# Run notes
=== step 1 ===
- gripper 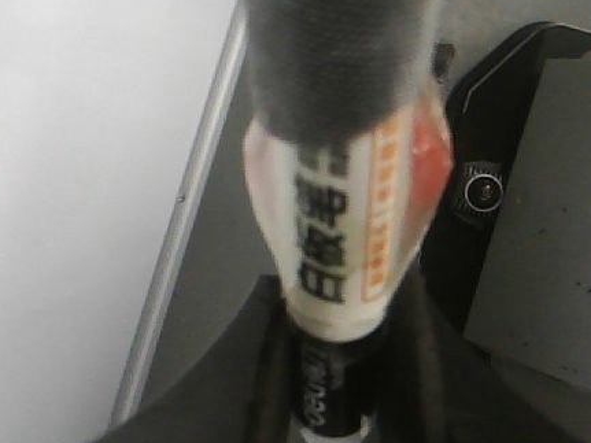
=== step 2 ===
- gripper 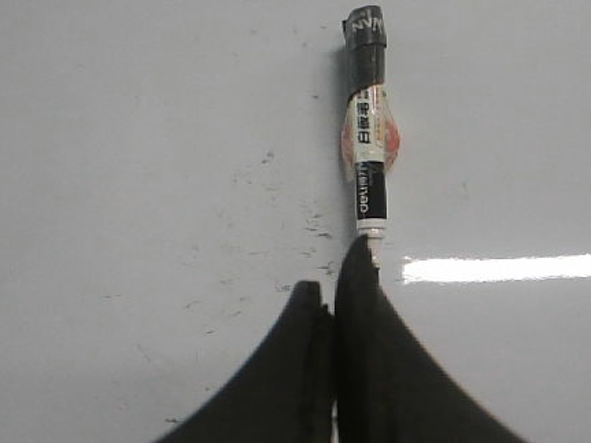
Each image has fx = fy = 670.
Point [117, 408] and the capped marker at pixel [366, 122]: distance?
18.1cm
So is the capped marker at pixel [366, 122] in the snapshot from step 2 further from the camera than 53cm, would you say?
no
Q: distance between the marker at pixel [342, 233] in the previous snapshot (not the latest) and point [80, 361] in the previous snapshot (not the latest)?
31.0cm
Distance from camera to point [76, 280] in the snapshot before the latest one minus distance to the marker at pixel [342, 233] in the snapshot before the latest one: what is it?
26.4cm
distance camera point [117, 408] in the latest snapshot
33.6cm
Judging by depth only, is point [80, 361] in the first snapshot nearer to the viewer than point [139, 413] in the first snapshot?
no
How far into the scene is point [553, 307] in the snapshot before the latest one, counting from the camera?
67.7cm
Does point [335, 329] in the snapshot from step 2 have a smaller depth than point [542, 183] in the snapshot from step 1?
yes
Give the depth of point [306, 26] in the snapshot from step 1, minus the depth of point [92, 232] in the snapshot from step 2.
-28.4cm
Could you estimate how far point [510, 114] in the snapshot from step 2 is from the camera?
33.7cm
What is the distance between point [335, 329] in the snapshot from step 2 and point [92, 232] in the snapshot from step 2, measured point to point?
25.0cm
